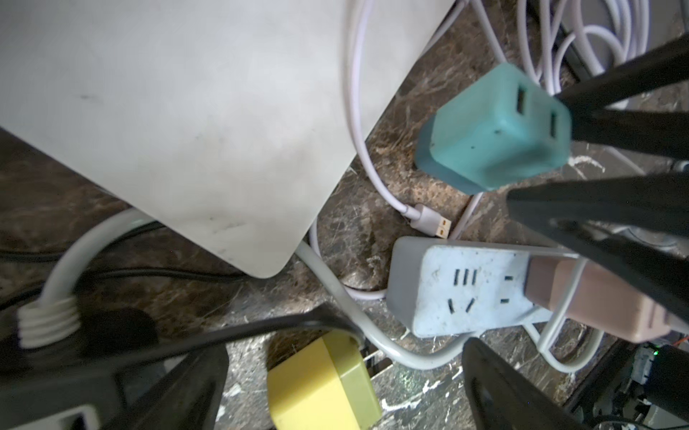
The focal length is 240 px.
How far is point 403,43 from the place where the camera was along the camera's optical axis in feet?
0.375

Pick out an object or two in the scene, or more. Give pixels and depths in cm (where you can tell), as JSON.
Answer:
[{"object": "loose cable plug", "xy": [432, 221]}, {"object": "yellow adapter", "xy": [320, 383], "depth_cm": 10.5}]

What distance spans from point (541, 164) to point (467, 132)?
0.101 feet

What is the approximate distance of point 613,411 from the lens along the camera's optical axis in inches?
9.75

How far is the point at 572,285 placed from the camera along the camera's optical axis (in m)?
0.116

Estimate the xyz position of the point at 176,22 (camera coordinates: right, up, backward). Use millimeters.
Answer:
(-55, 61, -81)

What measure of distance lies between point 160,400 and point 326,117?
0.337 ft

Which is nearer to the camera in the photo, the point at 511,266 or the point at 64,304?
the point at 64,304

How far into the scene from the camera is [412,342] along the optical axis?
156 millimetres

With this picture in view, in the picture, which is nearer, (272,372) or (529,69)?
(272,372)

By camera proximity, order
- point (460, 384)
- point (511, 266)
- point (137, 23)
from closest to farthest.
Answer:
point (137, 23) < point (511, 266) < point (460, 384)

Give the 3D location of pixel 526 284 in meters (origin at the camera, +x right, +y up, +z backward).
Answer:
(0.110, -0.039, -0.142)

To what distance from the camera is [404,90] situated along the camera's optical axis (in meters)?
0.134

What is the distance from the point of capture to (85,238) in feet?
0.275

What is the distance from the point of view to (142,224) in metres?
0.091

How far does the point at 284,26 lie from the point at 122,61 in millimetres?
56

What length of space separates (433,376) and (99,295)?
18.9 centimetres

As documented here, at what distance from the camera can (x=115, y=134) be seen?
0.254 feet
